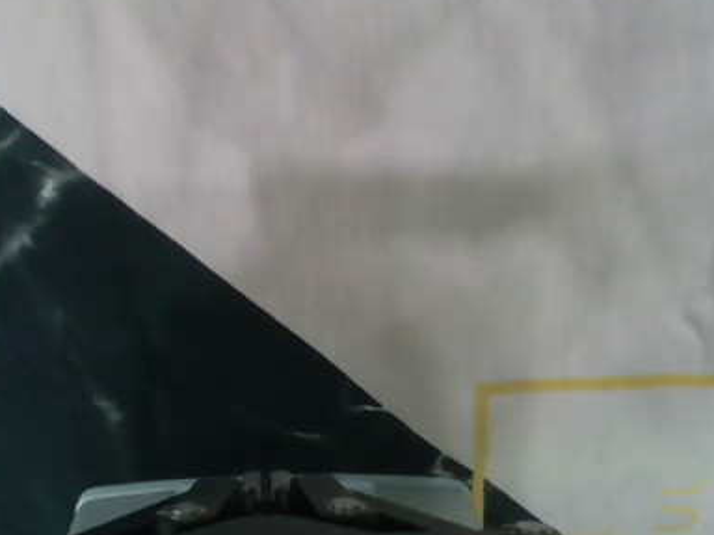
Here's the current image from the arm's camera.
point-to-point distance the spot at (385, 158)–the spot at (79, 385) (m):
0.15
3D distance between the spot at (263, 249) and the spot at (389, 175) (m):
0.06
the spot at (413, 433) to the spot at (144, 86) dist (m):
0.18
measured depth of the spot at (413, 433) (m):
0.35
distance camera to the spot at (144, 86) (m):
0.29
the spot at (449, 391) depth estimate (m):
0.35
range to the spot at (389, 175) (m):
0.31
